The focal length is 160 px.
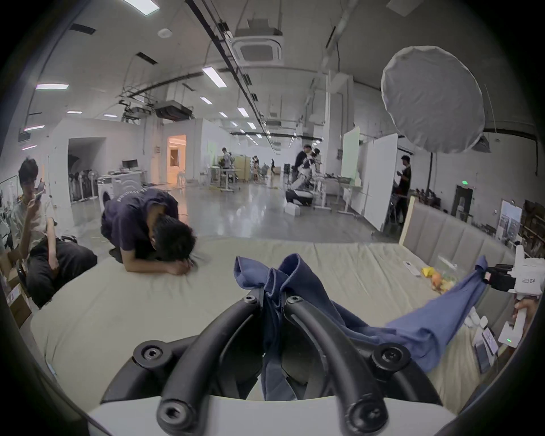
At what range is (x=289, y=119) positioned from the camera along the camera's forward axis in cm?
648.6

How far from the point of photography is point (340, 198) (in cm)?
505.9

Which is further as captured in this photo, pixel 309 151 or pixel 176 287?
pixel 309 151

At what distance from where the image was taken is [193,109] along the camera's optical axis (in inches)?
214.80

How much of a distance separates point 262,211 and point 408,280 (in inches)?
115.90

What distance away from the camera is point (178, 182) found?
5586 mm

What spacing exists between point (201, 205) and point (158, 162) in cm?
452.4

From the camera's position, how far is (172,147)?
19.030ft

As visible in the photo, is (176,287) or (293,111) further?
(293,111)

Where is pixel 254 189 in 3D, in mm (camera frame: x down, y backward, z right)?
(-1054, -5755, -658)

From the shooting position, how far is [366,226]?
2.870 m

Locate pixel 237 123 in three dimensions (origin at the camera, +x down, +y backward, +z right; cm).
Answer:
(-435.0, -648.0, -162.6)

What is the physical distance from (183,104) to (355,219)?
7480mm

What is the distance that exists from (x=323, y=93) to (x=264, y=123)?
113.86 inches

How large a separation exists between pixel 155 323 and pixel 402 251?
139.5cm

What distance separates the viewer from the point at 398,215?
10.767ft

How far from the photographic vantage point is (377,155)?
2647 mm

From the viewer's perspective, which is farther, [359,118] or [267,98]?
[267,98]

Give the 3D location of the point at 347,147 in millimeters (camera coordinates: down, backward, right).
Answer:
(-1923, -3801, 2028)

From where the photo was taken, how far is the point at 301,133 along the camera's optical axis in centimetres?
635.9

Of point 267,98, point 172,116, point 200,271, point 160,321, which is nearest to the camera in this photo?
point 160,321

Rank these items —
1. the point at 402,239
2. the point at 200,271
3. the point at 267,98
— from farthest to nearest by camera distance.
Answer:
the point at 267,98, the point at 402,239, the point at 200,271

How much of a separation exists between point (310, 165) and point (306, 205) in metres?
1.021
